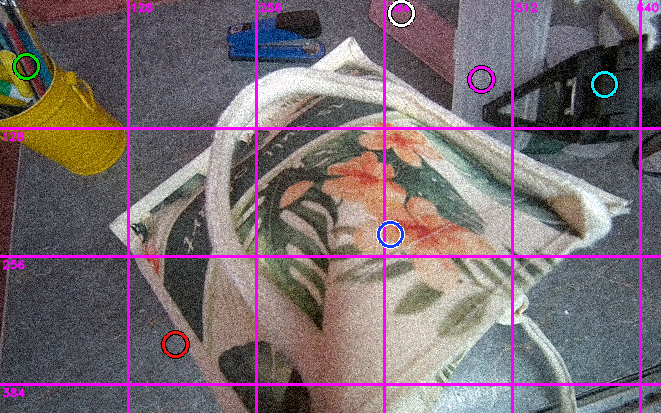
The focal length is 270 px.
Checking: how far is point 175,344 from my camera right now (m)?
Close to 0.304m.
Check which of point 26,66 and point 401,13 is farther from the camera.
Point 401,13, by depth.
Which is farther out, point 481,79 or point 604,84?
Point 481,79, it's more distant.
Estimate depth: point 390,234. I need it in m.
The depth is 0.093m.
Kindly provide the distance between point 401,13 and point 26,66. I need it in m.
Roughly 0.500m in a straight line.
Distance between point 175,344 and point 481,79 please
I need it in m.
roughly 0.436m
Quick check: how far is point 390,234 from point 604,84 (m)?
Looks like 0.225m.
